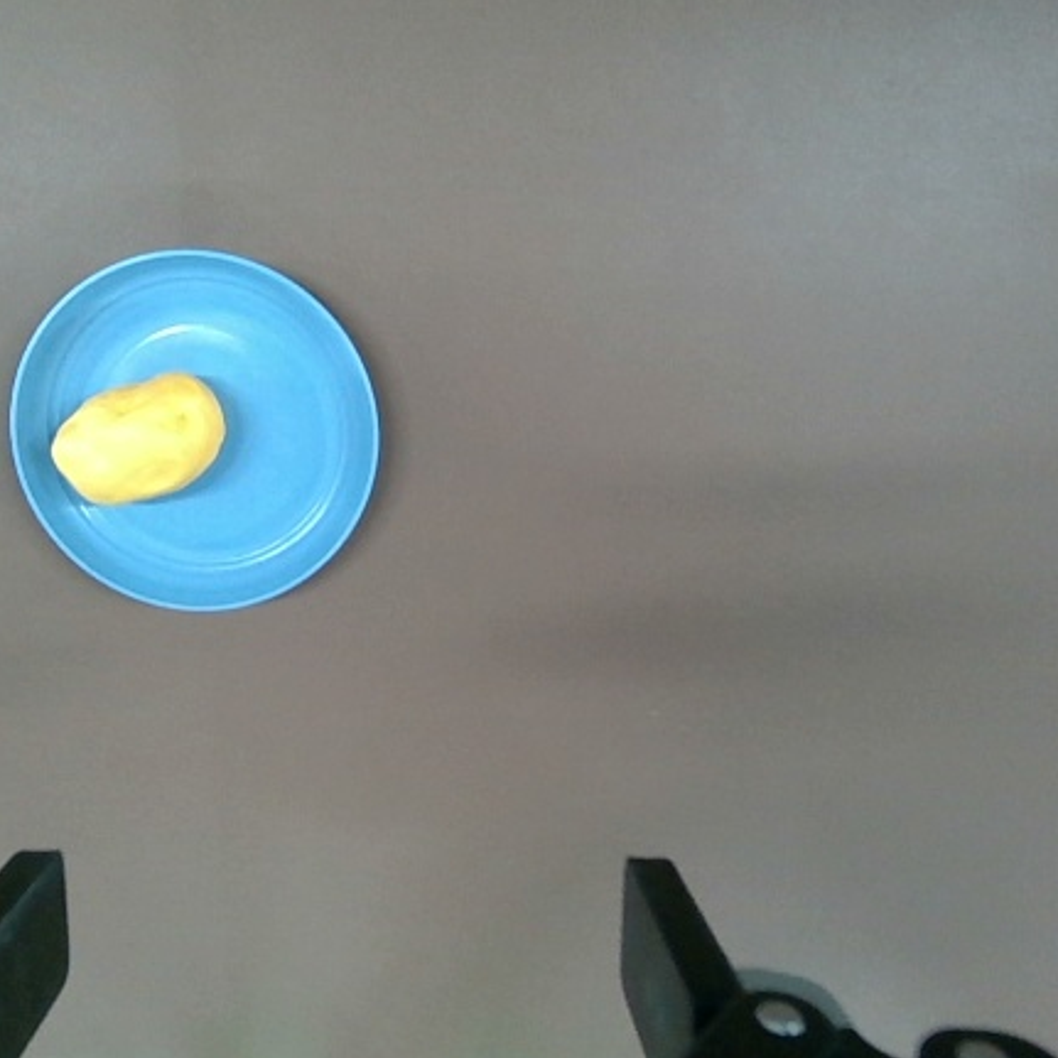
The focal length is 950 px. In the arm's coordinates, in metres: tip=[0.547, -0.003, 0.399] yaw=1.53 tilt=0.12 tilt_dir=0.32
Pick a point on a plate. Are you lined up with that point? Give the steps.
Plate: pixel (254, 529)
Where the gripper would land: (359, 487)
Error right in the image: about -0.062 m
Error up in the image: about -0.027 m
Image right, in the arm's axes = (cos(yaw), sin(yaw)) = (cos(1.53), sin(1.53)) = (0.041, 0.999)
Image up, in the arm's axes = (-sin(yaw), cos(yaw)) = (-0.999, 0.041)
Move = error right * image right + error up * image up = -0.062 * (0.041, 0.999) + (-0.027) * (-0.999, 0.041) = (0.024, -0.063) m
Target = tip + move = (0.547, -0.003) + (0.024, -0.063) = (0.571, -0.066) m
Distance to move = sqrt(0.024^2 + (-0.063)^2) = 0.067 m
Lined up (within 0.02 m)? 0.067 >= 0.02, so no
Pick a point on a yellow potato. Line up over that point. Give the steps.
Yellow potato: pixel (141, 443)
Where the gripper would land: (359, 487)
Error right in the image: about -0.111 m
Error up in the image: about 0.030 m
Image right, in the arm's axes = (cos(yaw), sin(yaw)) = (cos(1.53), sin(1.53)) = (0.041, 0.999)
Image up, in the arm's axes = (-sin(yaw), cos(yaw)) = (-0.999, 0.041)
Move = error right * image right + error up * image up = -0.111 * (0.041, 0.999) + 0.030 * (-0.999, 0.041) = (-0.035, -0.110) m
Target = tip + move = (0.547, -0.003) + (-0.035, -0.110) = (0.512, -0.113) m
Distance to move = sqrt((-0.035)^2 + (-0.110)^2) = 0.115 m
Already lined up (within 0.02 m)? 0.115 >= 0.02, so no
